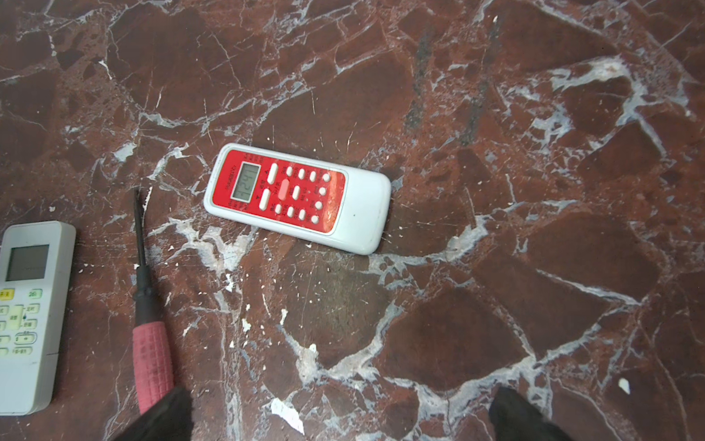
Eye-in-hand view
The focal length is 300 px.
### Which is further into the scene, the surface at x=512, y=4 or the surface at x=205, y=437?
the surface at x=512, y=4

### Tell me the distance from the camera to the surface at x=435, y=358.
7.6 in

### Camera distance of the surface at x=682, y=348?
7.2 in

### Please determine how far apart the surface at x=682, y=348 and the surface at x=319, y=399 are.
8.5 in

